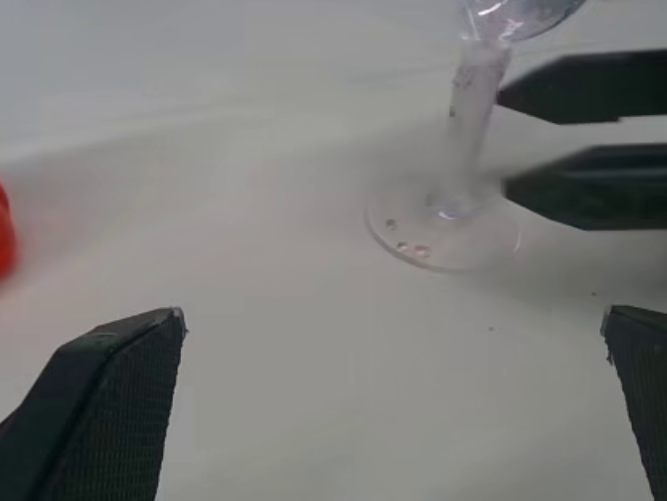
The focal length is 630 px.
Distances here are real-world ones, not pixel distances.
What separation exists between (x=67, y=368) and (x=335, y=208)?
0.20 meters

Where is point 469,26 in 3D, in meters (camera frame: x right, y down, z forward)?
(0.043, -0.071, 0.201)

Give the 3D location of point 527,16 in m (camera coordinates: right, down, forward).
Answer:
(0.059, -0.071, 0.193)

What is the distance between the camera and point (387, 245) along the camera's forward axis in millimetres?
258

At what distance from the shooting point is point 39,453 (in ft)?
0.20

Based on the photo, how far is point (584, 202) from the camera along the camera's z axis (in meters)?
0.20

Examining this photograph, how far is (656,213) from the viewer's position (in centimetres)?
19.7

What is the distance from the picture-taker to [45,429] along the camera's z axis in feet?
0.21

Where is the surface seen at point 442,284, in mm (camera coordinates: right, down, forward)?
(42, 13, 245)

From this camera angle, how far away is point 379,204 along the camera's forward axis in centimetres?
27.8

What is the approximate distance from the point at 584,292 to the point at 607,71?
9.0 cm

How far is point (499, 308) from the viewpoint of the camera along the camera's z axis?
23.6cm

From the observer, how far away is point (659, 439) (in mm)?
85

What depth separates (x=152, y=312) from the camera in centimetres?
10.2
